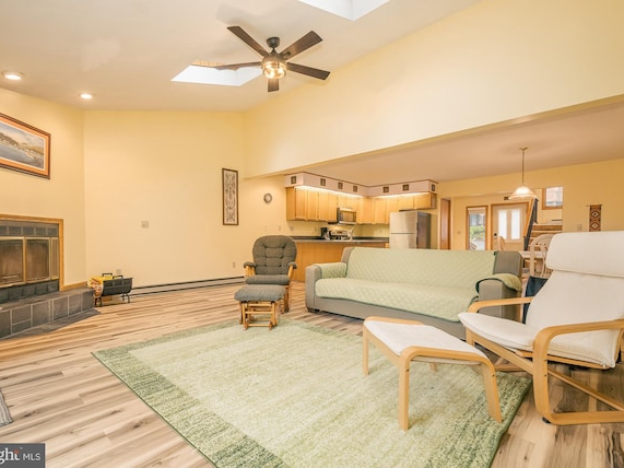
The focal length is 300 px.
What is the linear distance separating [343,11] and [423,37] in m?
0.97

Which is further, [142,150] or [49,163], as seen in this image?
[142,150]

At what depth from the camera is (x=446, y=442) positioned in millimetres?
1363

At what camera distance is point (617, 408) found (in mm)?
1590

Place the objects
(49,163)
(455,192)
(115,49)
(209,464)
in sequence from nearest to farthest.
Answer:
(209,464) → (115,49) → (49,163) → (455,192)

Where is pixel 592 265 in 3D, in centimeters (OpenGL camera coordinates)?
(183, -20, -189)

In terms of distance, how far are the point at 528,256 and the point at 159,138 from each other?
6401 millimetres

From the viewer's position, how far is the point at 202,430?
149cm

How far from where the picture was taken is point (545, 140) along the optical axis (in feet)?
14.3

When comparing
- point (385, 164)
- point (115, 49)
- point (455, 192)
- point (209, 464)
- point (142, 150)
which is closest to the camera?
point (209, 464)

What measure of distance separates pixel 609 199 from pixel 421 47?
16.4 feet

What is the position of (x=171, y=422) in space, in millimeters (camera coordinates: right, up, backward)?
(-726, -974, -1553)

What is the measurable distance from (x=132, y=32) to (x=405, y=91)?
2.90m

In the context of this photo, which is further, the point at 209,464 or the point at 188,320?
the point at 188,320

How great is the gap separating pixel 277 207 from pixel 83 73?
4.03 m

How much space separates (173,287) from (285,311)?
2.55m

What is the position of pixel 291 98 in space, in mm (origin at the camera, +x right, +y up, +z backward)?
(-343, 2274, -5018)

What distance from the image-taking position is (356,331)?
9.93 ft

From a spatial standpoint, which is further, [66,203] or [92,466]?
[66,203]

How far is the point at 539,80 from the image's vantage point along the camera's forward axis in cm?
262

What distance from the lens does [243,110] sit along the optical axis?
19.3 ft

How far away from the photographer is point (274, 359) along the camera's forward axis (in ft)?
7.68

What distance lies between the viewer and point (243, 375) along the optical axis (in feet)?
6.80
